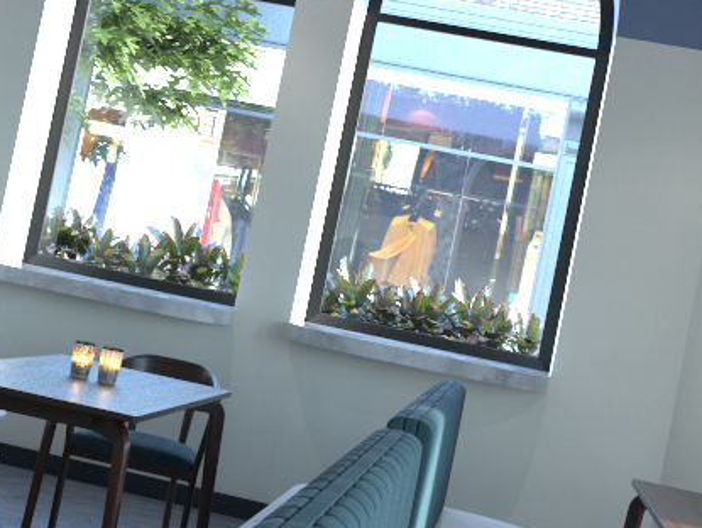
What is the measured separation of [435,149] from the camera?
791cm

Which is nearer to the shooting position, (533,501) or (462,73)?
(533,501)

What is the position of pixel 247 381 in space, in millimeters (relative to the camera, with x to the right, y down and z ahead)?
(-516, 584, 7483)

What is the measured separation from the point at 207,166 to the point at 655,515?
4.04 metres

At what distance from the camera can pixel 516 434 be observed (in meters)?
7.33

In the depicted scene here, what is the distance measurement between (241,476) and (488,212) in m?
1.87

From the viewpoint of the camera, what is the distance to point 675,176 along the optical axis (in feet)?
23.9

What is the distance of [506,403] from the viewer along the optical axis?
733 cm

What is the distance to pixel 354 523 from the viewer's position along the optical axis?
6.96 ft

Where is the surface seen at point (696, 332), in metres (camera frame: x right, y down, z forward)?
(1.63, 0.32, 7.21)

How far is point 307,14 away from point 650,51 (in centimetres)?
170

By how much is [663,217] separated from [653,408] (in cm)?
91

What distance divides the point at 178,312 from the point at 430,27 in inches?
80.9

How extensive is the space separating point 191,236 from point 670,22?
2.71 meters

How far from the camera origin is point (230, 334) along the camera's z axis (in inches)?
295

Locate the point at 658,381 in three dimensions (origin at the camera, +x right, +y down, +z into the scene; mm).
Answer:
(1464, 557, 7259)

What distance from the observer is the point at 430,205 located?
25.9 feet

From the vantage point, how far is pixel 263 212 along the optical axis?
750 cm

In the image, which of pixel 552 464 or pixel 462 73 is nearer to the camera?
pixel 552 464

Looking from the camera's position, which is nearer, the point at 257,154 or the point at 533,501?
the point at 533,501

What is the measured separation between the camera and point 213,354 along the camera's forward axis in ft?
24.6
